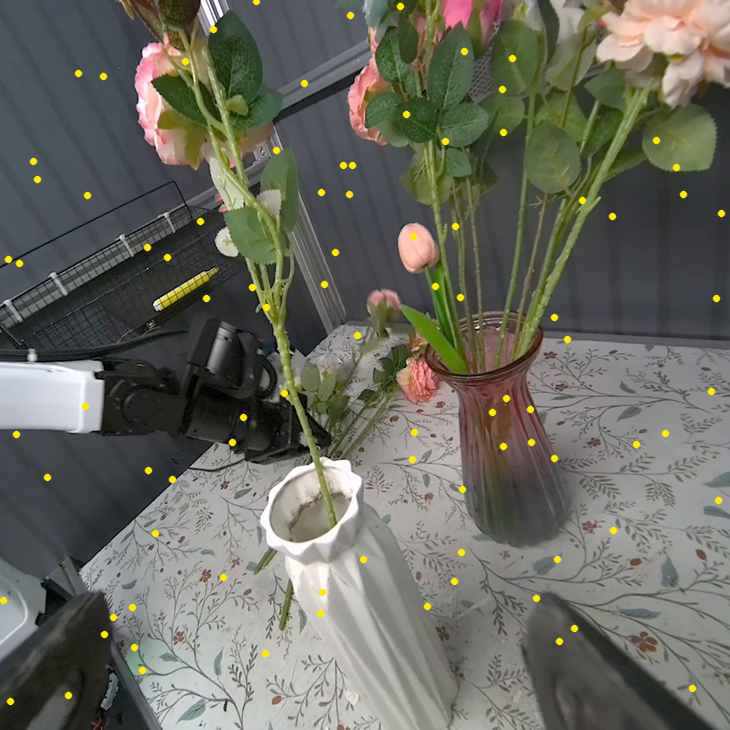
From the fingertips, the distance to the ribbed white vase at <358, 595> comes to 19.1 cm.
